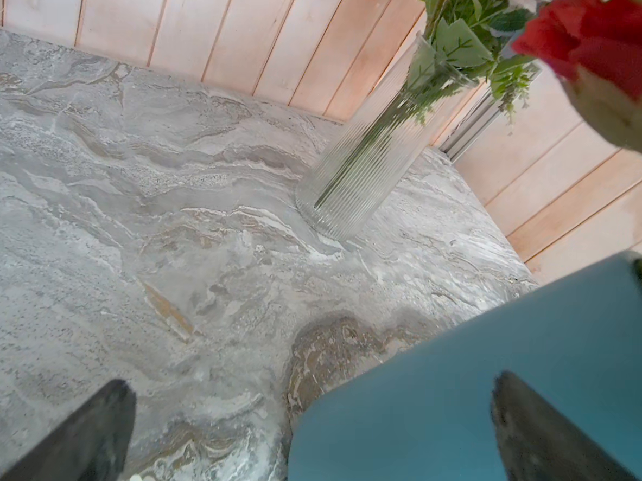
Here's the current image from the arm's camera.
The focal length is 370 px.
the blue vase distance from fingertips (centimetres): 11.2
